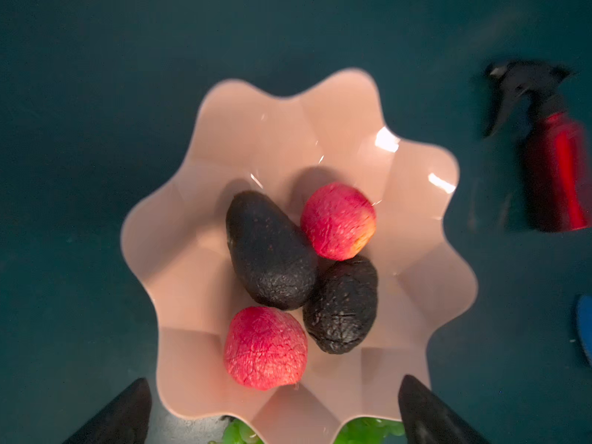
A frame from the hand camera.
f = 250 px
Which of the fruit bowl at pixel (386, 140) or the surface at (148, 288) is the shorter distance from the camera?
That's the surface at (148, 288).
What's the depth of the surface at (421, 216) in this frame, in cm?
21.9 cm or so.
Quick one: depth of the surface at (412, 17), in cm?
Looks like 28.1 cm.
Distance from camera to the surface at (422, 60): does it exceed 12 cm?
yes
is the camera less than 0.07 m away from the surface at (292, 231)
no
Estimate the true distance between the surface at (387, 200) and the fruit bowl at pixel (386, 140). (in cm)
Just about 5.0 cm.
